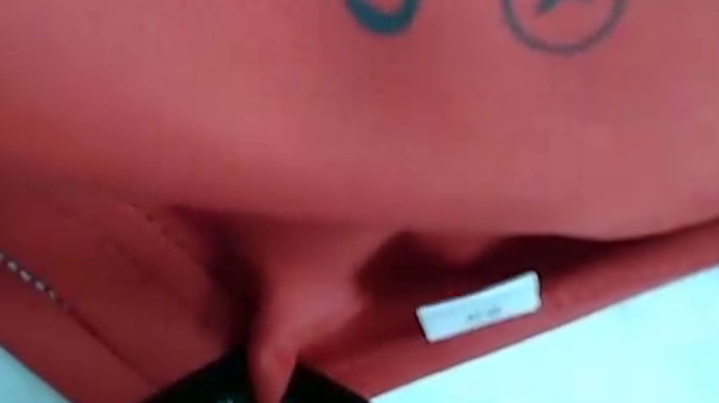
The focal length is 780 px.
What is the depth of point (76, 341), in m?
0.12
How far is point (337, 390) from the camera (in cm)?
11.7
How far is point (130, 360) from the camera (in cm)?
12.0
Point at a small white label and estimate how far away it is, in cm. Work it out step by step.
Position in the image: (476, 309)
Edges: (421, 328), (539, 289)
Apparent span = √((539 − 421)² + (328 − 289)²) = 124 px
True span ≈ 1.9 cm
Depth = focal length × true span / apparent span = 780 × 1.9 / 124 = 12.0 cm
